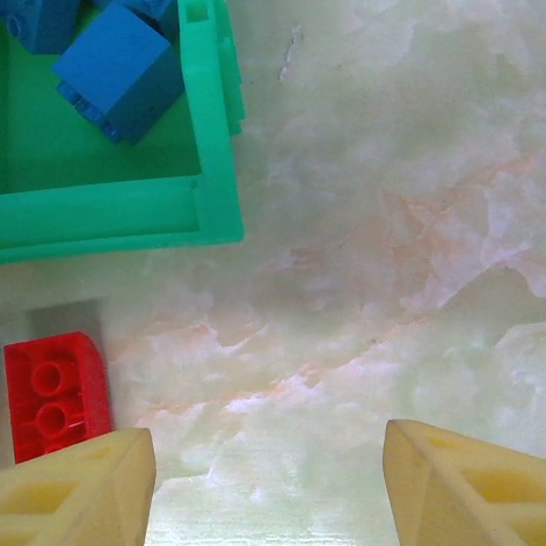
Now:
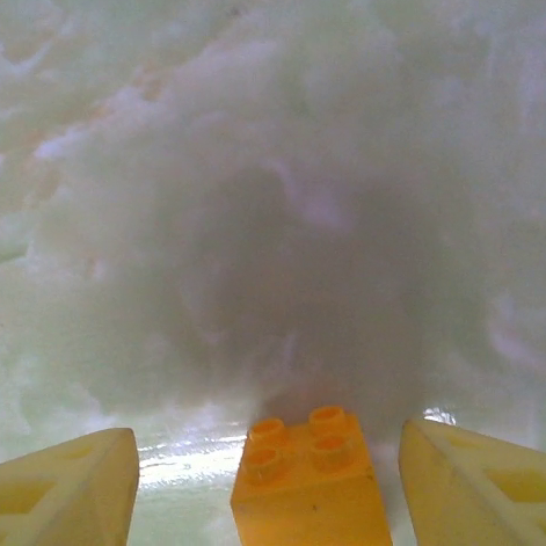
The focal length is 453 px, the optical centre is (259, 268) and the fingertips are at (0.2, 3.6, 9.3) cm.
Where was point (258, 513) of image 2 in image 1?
out of view
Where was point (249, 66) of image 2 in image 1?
[379, 377]
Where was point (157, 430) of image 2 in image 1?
out of view
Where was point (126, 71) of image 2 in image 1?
[298, 365]
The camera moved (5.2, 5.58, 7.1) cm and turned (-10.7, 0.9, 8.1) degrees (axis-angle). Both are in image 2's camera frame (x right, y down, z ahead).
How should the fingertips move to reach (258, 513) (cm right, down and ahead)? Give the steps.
Same point in image 1: out of view, so can't triangulate
Depth by eye ≈ 9.7 cm
Right of the camera = (x − centre x) × depth / focal length = (258 − 259) × 9.7 / 453 = 0.0 cm
Down from the camera = (y − centre y) × depth / focal length = (513 − 268) × 9.7 / 453 = 5.2 cm
From the fingertips = (right, down, depth) − fingertips = (0.0, 5.2, 9.7) − (0.2, 3.6, 9.3) = (-0.2, 1.6, 0.4) cm
Would closing now pinch that exact spot? maybe
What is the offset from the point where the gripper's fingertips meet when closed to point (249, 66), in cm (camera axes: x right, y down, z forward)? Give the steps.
Same point in image 1: (379, 377)
Lens distortion: small
Corrected for the turn = (379, 377) rotated by (10.7, -0.9, -8.1) degrees = (377, 274)
Disparity in y = 274 − 66 = 208 px
Pixels from centre = 274 − 268 = 6 px
Depth = (focal length × move down − pixels from centre × move ahead) / disparity = (453 × 5.58 − 6 × 7.1) / 208 = (2527.74 − 42.6) / 208 = 2485.14 / 208 = 11.9 cm
Right of the camera = (x − centre x) × depth / focal length = (249 − 259) × 11.9 / 453 = -0.3 cm
Down from the camera = (y − centre y) × depth / focal length = (66 − 268) × 11.9 / 453 = -5.3 cm
From the fingertips = (right, down, depth) − fingertips = (-0.3, -5.3, 11.9) − (0.2, 3.6, 9.3) = (-0.5, -8.9, 2.6) cm
Would closing now pinch that exact spot? no
